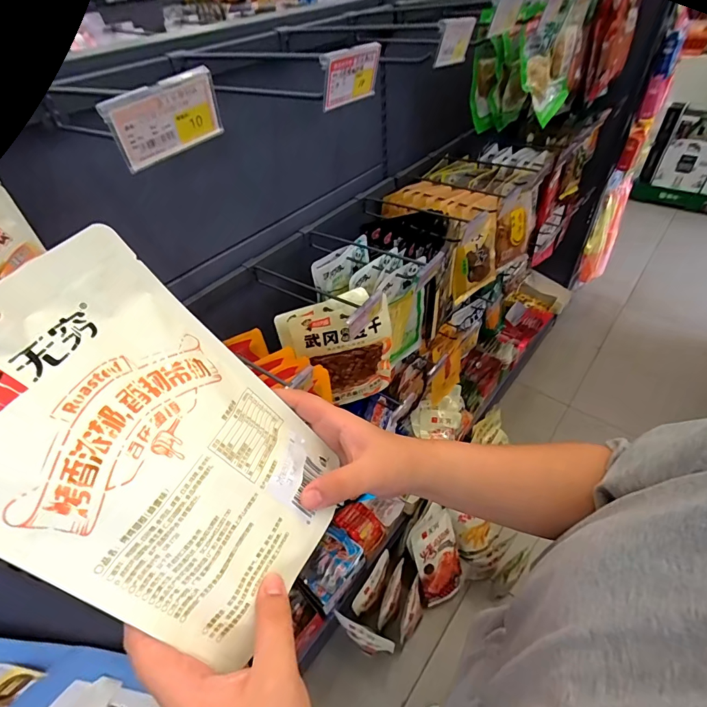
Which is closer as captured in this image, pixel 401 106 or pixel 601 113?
pixel 401 106

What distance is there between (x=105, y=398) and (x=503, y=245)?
1008 mm

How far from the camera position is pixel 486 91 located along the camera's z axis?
0.819 m

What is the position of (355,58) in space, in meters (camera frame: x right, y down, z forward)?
(0.002, -0.273, 0.366)

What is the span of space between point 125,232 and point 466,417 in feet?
3.679

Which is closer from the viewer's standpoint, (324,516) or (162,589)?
(162,589)

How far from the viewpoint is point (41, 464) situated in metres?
0.201

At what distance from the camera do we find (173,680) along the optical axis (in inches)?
8.07

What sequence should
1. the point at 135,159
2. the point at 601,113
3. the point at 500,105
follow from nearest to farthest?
the point at 135,159, the point at 500,105, the point at 601,113

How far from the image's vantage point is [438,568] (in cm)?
113.6

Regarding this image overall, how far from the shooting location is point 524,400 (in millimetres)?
1685

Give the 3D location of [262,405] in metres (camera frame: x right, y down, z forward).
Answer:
(-0.069, 0.040, 0.302)

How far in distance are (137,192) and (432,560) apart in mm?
1128

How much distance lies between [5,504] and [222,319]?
2.071ft

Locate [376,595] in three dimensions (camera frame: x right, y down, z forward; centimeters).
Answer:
(6.2, 65.6, 107.1)

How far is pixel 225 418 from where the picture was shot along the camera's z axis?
10.41 inches

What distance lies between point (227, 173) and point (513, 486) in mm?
594

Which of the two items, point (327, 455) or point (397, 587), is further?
point (397, 587)

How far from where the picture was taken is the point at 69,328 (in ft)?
0.762

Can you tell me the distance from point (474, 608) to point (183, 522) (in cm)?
119.1

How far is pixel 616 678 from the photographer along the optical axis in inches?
8.06

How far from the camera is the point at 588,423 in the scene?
164.1cm

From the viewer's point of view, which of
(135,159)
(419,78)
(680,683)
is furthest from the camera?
(419,78)
